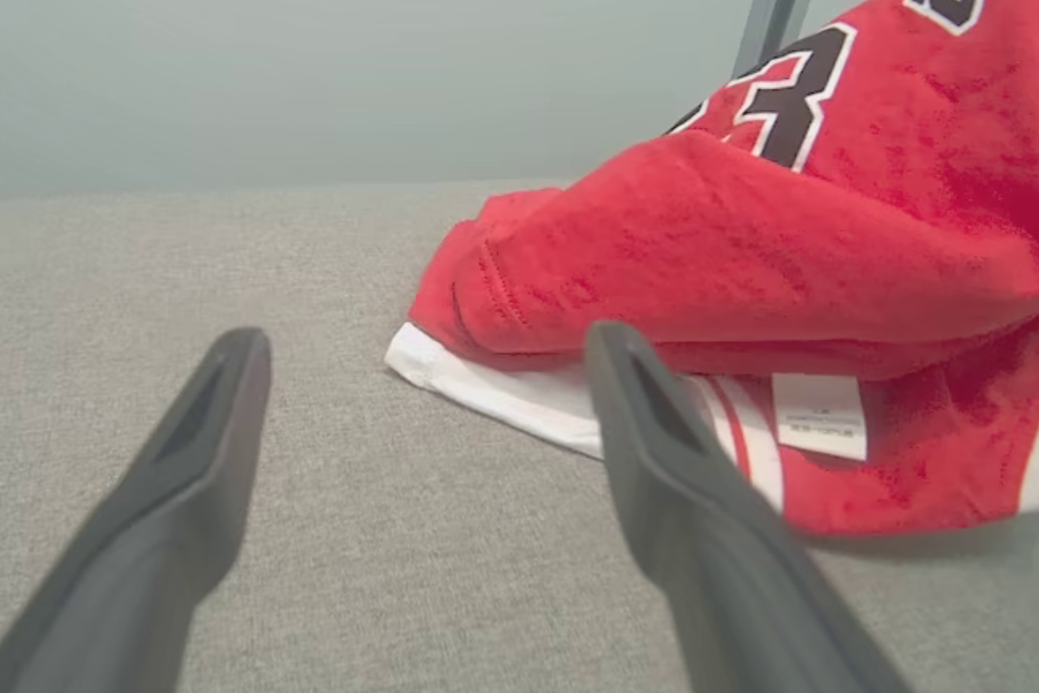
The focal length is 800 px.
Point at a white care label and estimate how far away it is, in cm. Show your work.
Location: (819, 415)
Edge pixels: (776, 417), (865, 417)
Span in the image = 865 − 776 = 89 px
Physical span ≈ 2.9 cm
Distance = focal length × physical span / span in the image = 800 × 2.9 / 89 = 26.1 cm
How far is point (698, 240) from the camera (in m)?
0.240
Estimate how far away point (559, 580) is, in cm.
21.7
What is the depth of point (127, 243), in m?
0.356
